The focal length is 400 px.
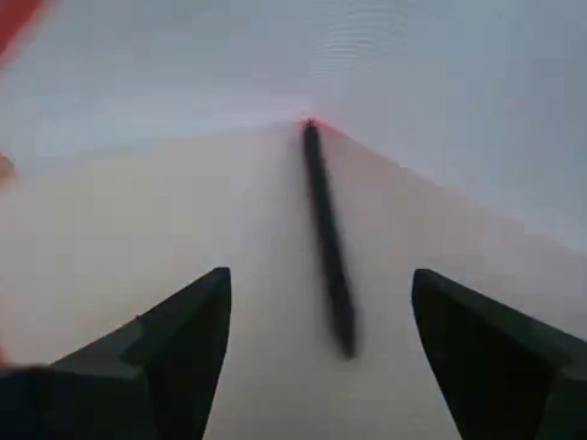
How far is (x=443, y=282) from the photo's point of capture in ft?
0.307

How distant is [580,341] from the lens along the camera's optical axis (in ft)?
0.220

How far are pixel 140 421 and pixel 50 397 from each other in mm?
21

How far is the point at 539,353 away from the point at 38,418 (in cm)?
6.8

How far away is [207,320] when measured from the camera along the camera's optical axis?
0.080 meters

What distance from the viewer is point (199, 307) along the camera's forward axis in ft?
0.254

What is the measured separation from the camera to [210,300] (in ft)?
0.272

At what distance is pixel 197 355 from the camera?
0.075 metres

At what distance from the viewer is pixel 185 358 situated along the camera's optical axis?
6.9cm

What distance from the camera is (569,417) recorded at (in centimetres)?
5.6

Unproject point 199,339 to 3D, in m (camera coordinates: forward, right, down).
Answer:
(0.076, -0.018, 0.023)

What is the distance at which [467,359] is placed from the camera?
3.14 inches

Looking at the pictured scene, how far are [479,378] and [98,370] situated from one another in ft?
0.221

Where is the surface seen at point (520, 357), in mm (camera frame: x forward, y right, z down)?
(65, 37, 23)

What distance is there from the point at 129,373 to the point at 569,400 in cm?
6.2

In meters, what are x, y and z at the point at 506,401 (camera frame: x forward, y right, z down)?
(0.069, 0.037, 0.032)
